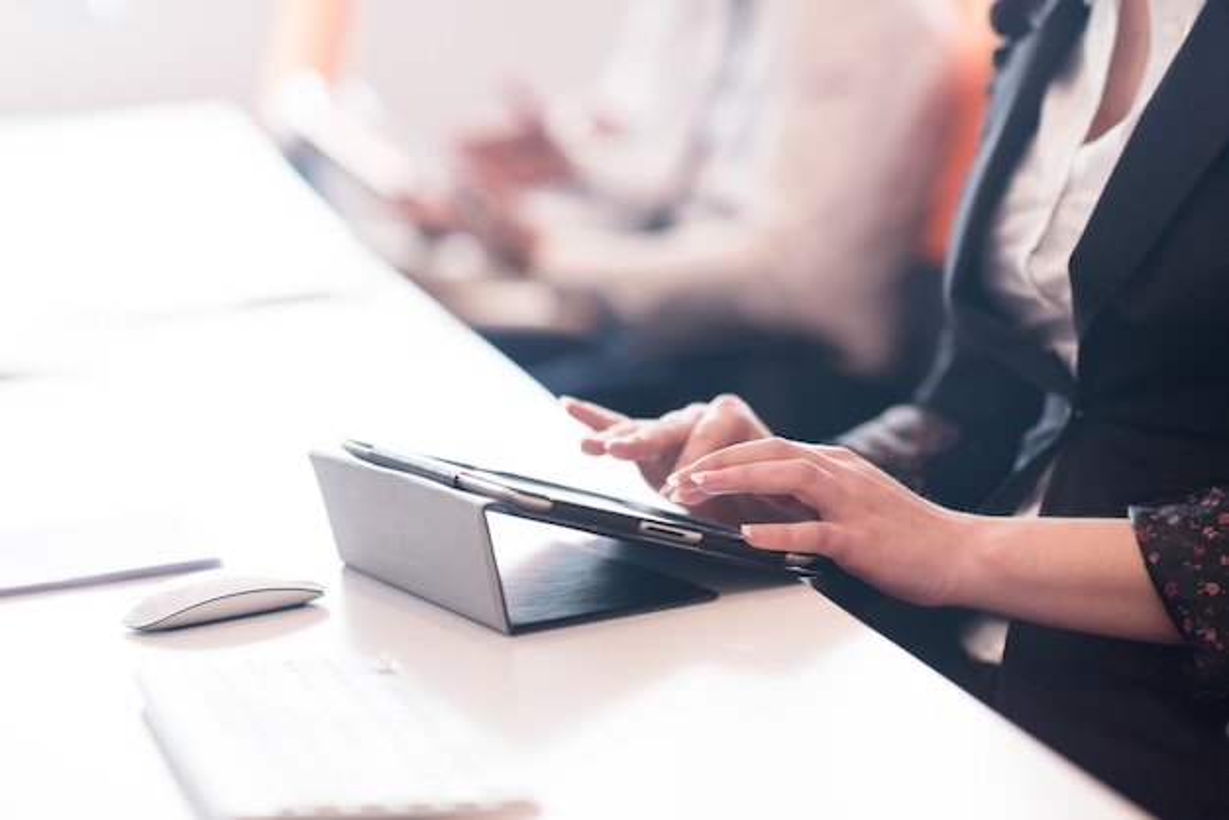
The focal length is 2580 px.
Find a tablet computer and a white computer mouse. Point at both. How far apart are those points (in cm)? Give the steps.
Tablet computer: pixel (586, 511), depth ≈ 121.6 cm
White computer mouse: pixel (216, 599), depth ≈ 123.1 cm
Difference across the image ≈ 18.1 cm
Depth difference = 123.1 - 121.6 = 1.5 cm
Total distance = √(difference across the image² + depth difference²) = √(18.1² + 1.5²) = 18.2 cm
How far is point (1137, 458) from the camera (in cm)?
145.4
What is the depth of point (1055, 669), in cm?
142.5
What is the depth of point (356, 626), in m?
1.232
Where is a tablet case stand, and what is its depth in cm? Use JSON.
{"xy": [480, 552], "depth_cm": 119.4}
